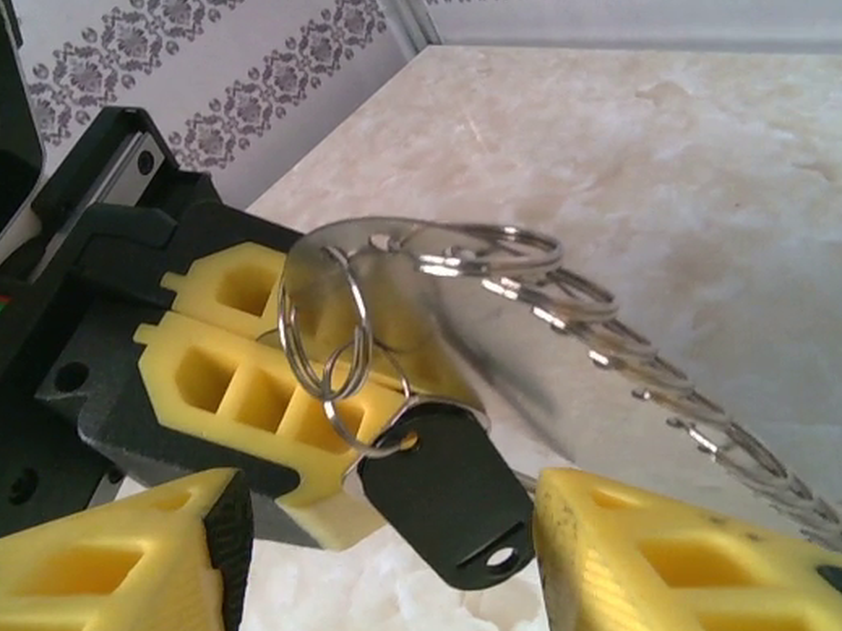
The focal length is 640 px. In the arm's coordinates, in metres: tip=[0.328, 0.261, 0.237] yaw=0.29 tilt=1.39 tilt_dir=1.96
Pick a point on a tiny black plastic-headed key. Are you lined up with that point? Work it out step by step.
Tiny black plastic-headed key: at (446, 492)
Going straight down, the gripper lands at: (448, 560)
Offset right in the image ≈ 0.003 m
Offset up in the image ≈ 0.010 m
Image right, in the arm's axes = (cos(yaw), sin(yaw)) = (cos(0.29), sin(0.29)) = (0.958, 0.286)
Image up, in the arm's axes = (-sin(yaw), cos(yaw)) = (-0.286, 0.958)
Move = offset right × image right + offset up × image up = 0.003 × (0.958, 0.286) + 0.010 × (-0.286, 0.958) = (0.000, 0.010) m
Target = tip + move = (0.328, 0.261) + (0.000, 0.010) = (0.328, 0.271) m
Distance to move = √(0.000² + 0.010²) = 0.010 m
Lined up (within 0.02 m)? 0.010 < 0.02, so yes
